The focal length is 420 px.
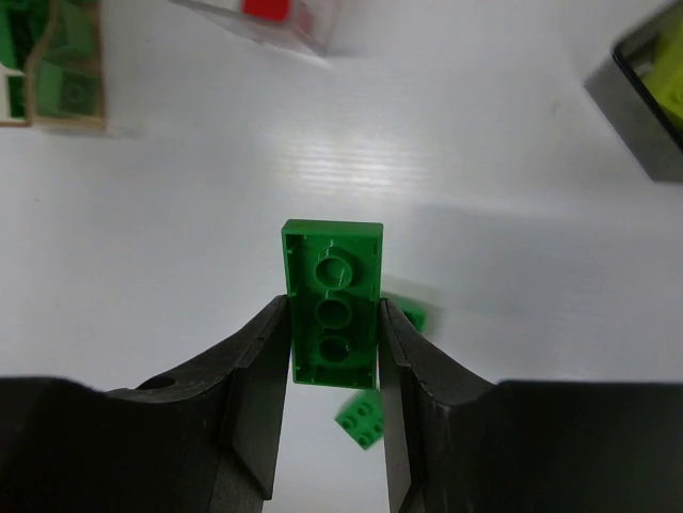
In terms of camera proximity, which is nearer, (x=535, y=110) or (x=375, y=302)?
(x=375, y=302)

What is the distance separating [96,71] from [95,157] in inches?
2.56

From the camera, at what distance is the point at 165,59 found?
30.2 cm

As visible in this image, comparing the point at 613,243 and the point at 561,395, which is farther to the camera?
the point at 613,243

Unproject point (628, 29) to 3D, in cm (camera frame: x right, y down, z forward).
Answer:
(15.2, -12.3, 22.7)

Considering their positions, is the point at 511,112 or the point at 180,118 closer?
the point at 511,112

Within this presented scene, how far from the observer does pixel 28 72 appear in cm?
26.0

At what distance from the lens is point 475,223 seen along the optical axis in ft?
0.871

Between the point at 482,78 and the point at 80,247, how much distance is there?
1.113 feet

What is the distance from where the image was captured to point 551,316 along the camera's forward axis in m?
0.263

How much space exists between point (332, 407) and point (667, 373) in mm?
220

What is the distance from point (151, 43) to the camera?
30.3 centimetres

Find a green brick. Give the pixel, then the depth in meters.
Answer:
[333,289], 0.134 meters

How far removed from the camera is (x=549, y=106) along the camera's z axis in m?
0.244

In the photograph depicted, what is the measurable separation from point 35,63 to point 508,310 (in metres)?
0.342

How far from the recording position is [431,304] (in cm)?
28.1

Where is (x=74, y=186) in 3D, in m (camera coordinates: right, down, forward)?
(-0.228, -0.055, 0.342)

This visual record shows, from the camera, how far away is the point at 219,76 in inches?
11.55
